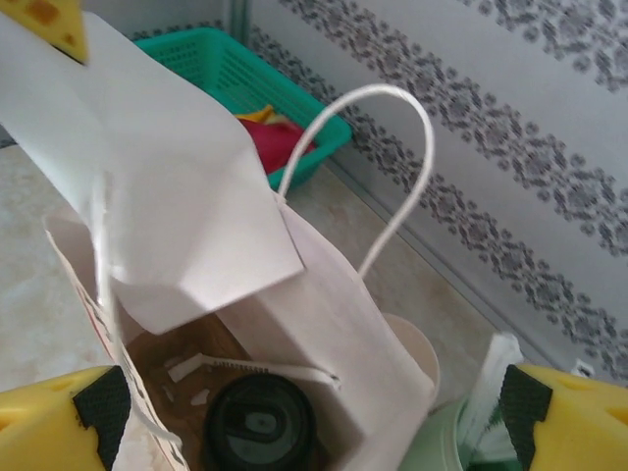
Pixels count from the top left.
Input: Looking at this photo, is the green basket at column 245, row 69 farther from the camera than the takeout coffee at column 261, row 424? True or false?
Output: true
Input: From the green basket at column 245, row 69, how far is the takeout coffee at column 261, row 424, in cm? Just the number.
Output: 58
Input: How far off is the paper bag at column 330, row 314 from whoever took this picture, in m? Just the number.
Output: 0.27
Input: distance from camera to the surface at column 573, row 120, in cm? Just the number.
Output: 40
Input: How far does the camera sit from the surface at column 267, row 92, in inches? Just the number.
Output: 26
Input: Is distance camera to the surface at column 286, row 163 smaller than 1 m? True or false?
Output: true
